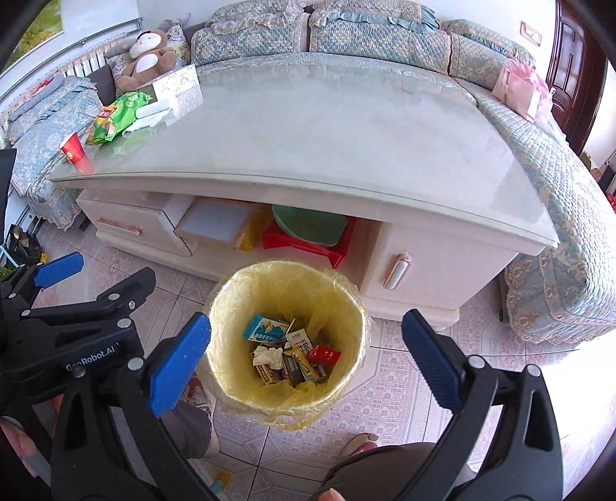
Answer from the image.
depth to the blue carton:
0.491 m
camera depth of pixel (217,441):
0.425 m
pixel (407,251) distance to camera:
0.369 m
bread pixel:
not in view
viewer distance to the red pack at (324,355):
0.443 m
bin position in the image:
(246,285)
